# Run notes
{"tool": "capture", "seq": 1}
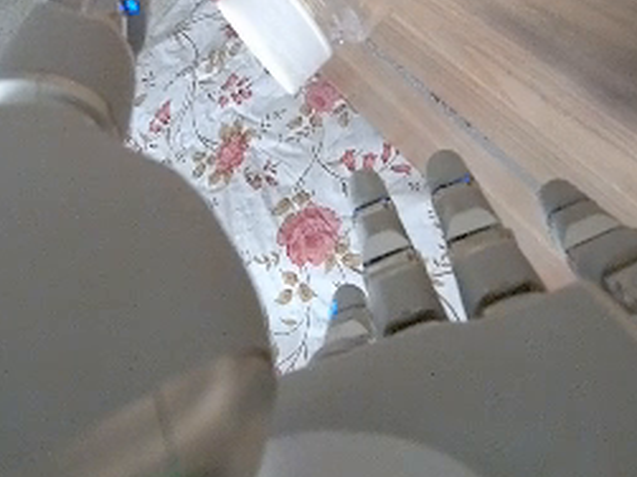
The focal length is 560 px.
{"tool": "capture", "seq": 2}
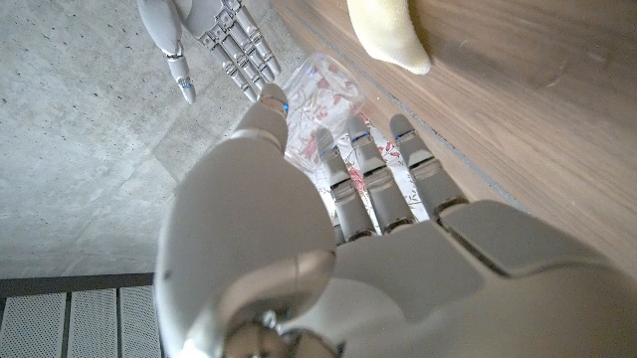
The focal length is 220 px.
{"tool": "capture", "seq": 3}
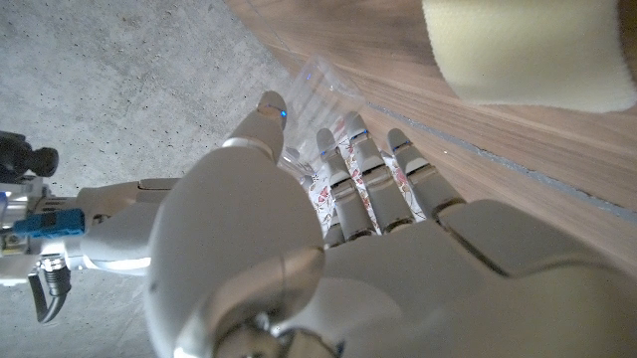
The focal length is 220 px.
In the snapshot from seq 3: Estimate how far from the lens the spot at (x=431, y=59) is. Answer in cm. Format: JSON {"value_cm": 18.6}
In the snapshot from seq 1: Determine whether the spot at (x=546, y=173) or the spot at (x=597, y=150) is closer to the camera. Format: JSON {"value": "spot at (x=597, y=150)"}
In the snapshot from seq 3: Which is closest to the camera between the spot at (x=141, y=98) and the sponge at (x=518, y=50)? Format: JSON {"value": "sponge at (x=518, y=50)"}
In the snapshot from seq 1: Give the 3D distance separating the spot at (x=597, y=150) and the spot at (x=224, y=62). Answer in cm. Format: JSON {"value_cm": 72.0}
